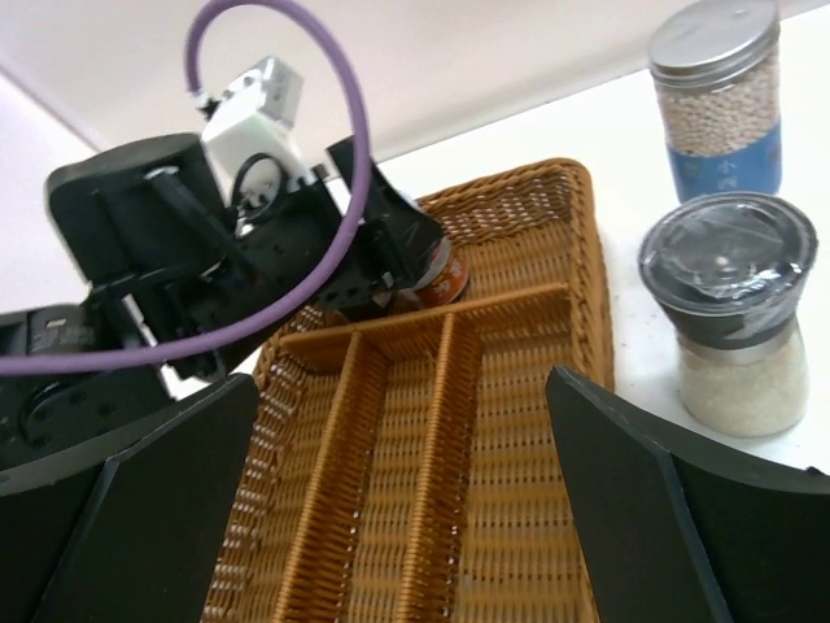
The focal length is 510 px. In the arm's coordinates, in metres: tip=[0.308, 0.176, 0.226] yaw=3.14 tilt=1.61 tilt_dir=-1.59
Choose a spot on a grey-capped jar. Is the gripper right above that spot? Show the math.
Grey-capped jar: pixel (730, 312)
Spot straight below the gripper: (597, 559)
Offset right in the image ~ 0.098 m
Offset up in the image ~ 0.043 m
Image right, in the arm's axes = (cos(yaw), sin(yaw)) = (cos(3.14), sin(3.14)) = (-1.000, 0.002)
Image up, in the arm's axes = (-sin(yaw), cos(yaw)) = (-0.002, -1.000)
Move = offset right * image right + offset up * image up = 0.098 * (-1.000, 0.002) + 0.043 * (-0.002, -1.000) = (-0.098, -0.043) m
New position = tip + move = (0.308, 0.176) + (-0.098, -0.043) = (0.210, 0.133) m
Length of the move = sqrt((-0.098)**2 + (-0.043)**2) = 0.107 m
Lined up (within 0.02 m)? 0.107 >= 0.02, so no
